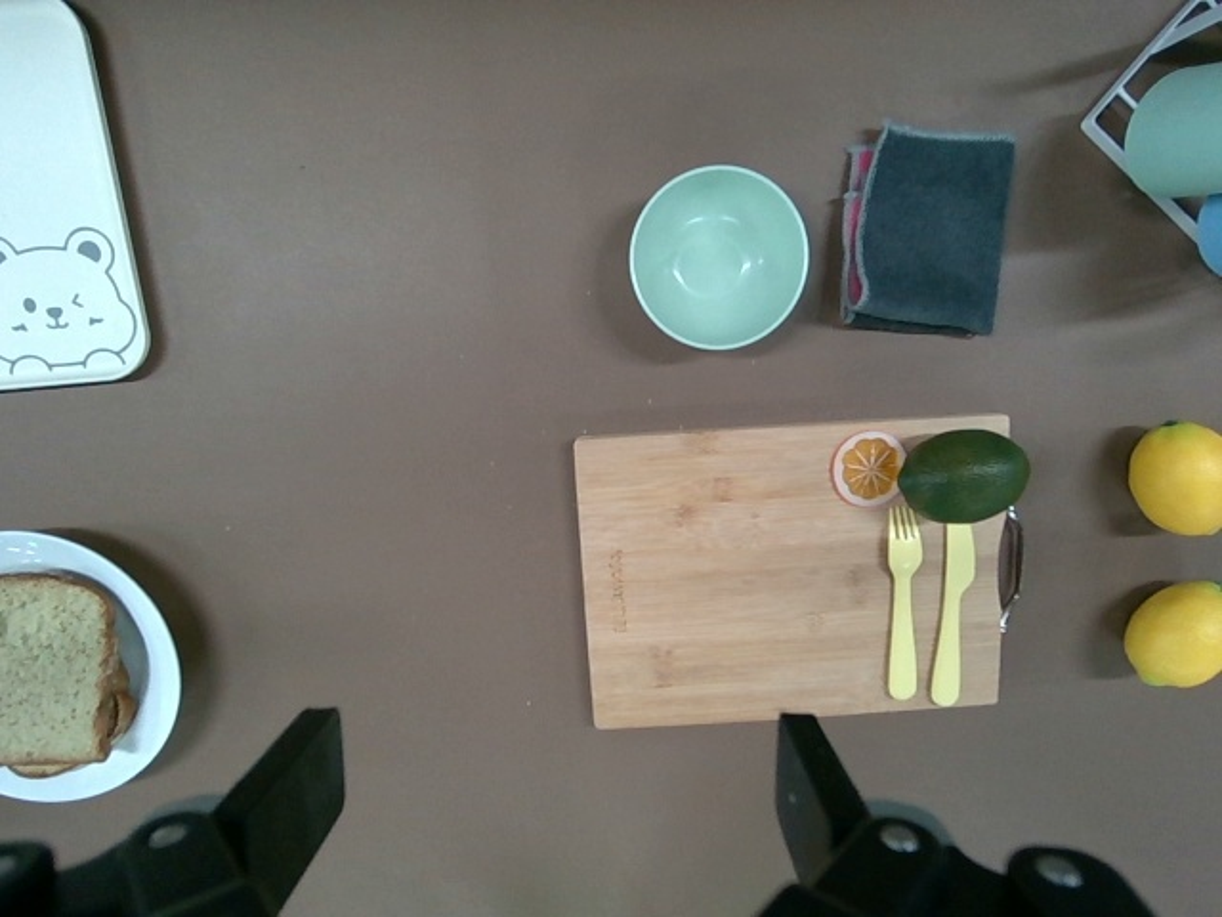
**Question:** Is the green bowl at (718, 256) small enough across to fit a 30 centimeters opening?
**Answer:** Yep.

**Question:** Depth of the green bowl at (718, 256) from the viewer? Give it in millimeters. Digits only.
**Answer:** 531

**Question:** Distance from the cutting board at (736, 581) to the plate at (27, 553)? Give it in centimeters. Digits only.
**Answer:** 54.0

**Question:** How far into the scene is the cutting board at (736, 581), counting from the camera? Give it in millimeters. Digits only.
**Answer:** 576

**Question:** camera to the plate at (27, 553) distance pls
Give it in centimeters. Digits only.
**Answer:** 55.4

